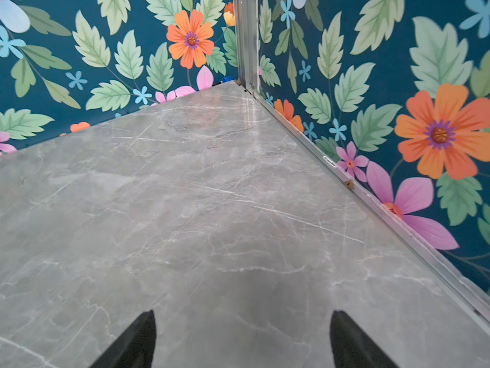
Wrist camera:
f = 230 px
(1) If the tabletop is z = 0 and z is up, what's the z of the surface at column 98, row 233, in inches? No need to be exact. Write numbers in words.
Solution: Zero inches
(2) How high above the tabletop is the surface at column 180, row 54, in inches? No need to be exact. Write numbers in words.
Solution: Two inches
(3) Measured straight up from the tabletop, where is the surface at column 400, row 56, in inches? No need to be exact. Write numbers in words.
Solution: Four inches
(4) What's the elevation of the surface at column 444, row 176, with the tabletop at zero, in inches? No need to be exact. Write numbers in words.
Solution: One inch
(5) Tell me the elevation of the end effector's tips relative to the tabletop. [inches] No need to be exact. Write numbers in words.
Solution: Four inches
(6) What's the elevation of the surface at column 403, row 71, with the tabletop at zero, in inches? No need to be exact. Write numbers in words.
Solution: Four inches
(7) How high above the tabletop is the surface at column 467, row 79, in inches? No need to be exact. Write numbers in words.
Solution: Four inches
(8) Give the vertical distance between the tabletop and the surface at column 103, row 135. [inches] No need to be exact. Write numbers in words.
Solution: Zero inches
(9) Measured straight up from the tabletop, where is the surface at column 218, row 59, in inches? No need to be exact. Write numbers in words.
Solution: One inch
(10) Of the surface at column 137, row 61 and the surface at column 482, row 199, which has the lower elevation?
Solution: The surface at column 482, row 199
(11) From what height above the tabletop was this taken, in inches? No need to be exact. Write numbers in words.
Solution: Eight inches
